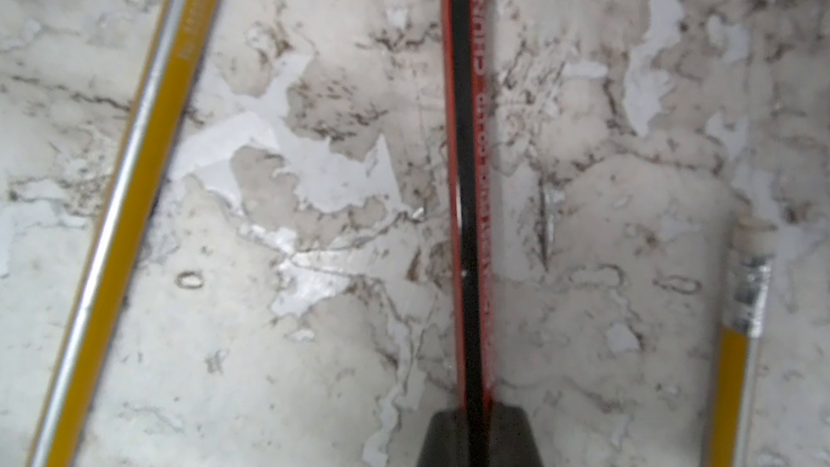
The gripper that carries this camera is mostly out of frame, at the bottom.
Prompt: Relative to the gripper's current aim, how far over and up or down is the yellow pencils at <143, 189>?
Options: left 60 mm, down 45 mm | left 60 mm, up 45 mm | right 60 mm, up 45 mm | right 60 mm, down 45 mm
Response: left 60 mm, up 45 mm

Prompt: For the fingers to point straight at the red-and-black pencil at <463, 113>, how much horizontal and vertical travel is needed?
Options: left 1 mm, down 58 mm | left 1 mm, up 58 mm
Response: left 1 mm, up 58 mm

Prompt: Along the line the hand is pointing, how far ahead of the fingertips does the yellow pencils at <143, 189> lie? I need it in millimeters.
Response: 14 mm

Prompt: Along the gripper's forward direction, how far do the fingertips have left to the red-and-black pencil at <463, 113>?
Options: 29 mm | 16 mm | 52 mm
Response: 16 mm

